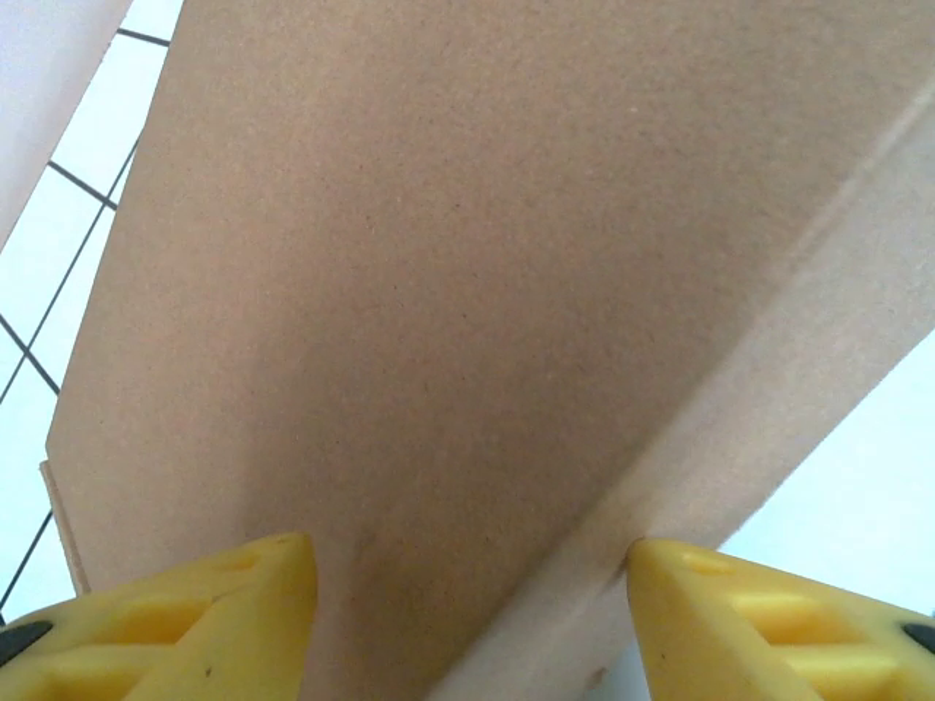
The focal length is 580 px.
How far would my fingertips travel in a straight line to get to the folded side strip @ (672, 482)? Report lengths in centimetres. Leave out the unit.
3
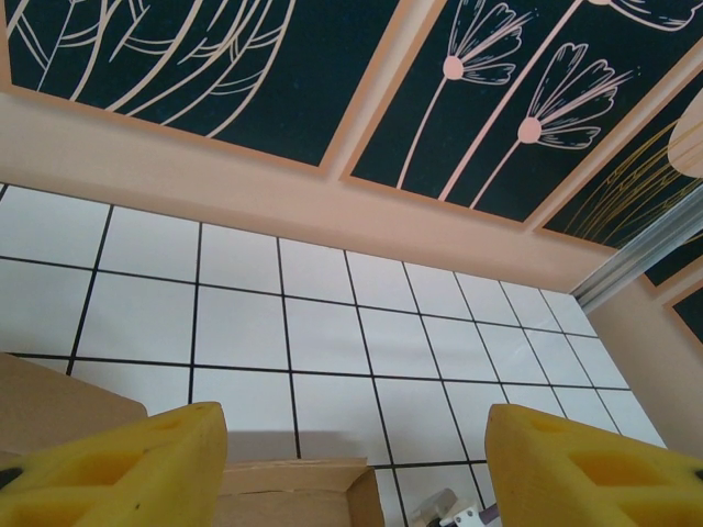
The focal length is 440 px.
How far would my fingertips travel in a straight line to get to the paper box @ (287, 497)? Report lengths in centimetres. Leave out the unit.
33
